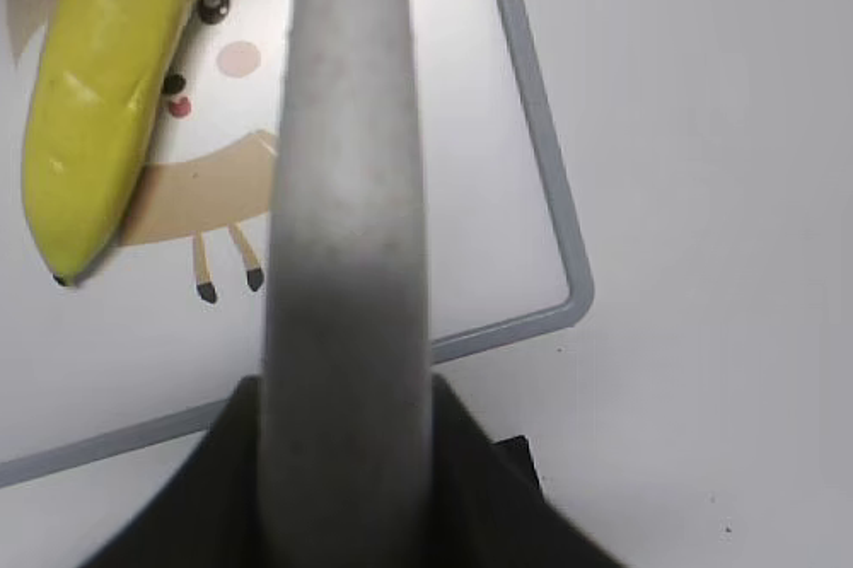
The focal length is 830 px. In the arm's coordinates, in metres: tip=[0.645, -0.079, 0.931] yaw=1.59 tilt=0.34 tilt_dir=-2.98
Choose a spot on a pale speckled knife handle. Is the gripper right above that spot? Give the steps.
Pale speckled knife handle: at (343, 447)
Spot straight below the gripper: (344, 442)
Error right in the picture ≈ 0.001 m
Error up in the picture ≈ 0.013 m
Picture right, in the arm's axes = (cos(yaw), sin(yaw)) = (cos(1.59), sin(1.59)) = (-0.019, 1.000)
Picture up, in the arm's axes = (-sin(yaw), cos(yaw)) = (-1.000, -0.019)
Move = error right * picture right + error up * picture up = 0.001 * (-0.019, 1.000) + 0.013 * (-1.000, -0.019) = (-0.013, 0.001) m
New position = tip + move = (0.645, -0.079) + (-0.013, 0.001) = (0.632, -0.078) m
Length of the move = sqrt((-0.013)^2 + 0.001^2) = 0.013 m
Lined up (within 0.02 m)? 0.013 < 0.02, so yes
